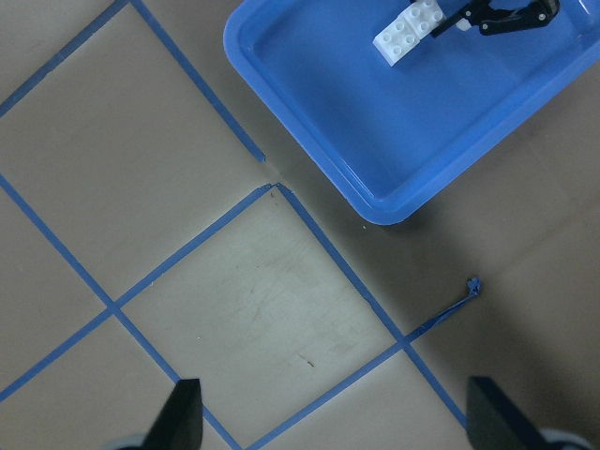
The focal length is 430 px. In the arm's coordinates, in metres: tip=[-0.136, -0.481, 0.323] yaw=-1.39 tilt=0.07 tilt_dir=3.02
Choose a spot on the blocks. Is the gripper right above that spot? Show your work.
Blocks: pixel (410, 29)
Going straight down, the gripper lands at: (319, 229)
Gap right in the image ~ 0.090 m
Gap up in the image ~ 0.202 m
Image right, in the arm's axes = (cos(yaw), sin(yaw)) = (cos(-1.39), sin(-1.39)) = (0.180, -0.984)
Image up, in the arm's axes = (-sin(yaw), cos(yaw)) = (0.984, 0.180)
Move = gap right * image right + gap up * image up = 0.090 * (0.180, -0.984) + 0.202 * (0.984, 0.180) = (0.215, -0.052) m
Goal = tip + move = (-0.136, -0.481) + (0.215, -0.052) = (0.079, -0.533) m
Distance to move = sqrt(0.215**2 + (-0.052)**2) = 0.221 m
Lined up (within 0.02 m)? 0.221 >= 0.02, so no
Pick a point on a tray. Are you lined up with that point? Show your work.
Tray: pixel (375, 202)
Going straight down, the gripper lands at: (319, 229)
Gap right in the image ~ 0.060 m
Gap up in the image ~ 0.031 m
Image right, in the arm's axes = (cos(yaw), sin(yaw)) = (cos(-1.39), sin(-1.39)) = (0.180, -0.984)
Image up, in the arm's axes = (-sin(yaw), cos(yaw)) = (0.984, 0.180)
Move = gap right * image right + gap up * image up = 0.060 * (0.180, -0.984) + 0.031 * (0.984, 0.180) = (0.041, -0.053) m
Goal = tip + move = (-0.136, -0.481) + (0.041, -0.053) = (-0.095, -0.534) m
Distance to move = sqrt(0.041**2 + (-0.053)**2) = 0.067 m
Lined up (within 0.02 m)? 0.067 >= 0.02, so no
